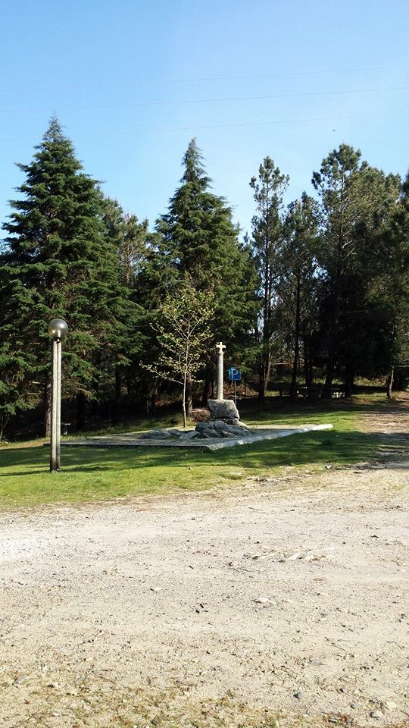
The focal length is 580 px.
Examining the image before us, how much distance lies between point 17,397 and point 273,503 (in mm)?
19704

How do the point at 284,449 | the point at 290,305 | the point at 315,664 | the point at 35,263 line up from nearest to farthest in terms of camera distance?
the point at 315,664 → the point at 284,449 → the point at 35,263 → the point at 290,305

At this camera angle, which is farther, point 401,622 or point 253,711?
point 401,622

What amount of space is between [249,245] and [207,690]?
3684 cm

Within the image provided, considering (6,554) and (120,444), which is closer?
(6,554)

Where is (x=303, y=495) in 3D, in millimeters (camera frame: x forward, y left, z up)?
(8117, -1389, -1847)

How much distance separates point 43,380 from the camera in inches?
1051

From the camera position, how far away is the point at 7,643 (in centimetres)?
340

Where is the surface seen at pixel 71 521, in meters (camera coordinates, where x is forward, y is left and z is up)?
(6.67, 1.53, -1.81)

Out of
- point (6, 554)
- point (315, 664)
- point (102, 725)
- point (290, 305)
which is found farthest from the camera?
point (290, 305)

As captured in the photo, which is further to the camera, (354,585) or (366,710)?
(354,585)

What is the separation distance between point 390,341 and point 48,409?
69.2 feet

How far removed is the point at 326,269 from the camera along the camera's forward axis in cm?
3631

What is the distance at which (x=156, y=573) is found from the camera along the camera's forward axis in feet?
15.1

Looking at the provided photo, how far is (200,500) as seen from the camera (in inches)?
312

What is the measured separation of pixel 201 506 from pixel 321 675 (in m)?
4.61

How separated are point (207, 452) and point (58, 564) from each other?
8.38m

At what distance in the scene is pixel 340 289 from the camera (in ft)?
116

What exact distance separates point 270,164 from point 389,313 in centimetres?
1226

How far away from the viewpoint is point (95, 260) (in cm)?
2889

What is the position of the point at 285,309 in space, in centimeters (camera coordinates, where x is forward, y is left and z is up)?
(3862, -539, 362)

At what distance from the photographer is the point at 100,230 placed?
30.1 meters

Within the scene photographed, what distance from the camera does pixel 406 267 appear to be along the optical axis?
26.7 metres
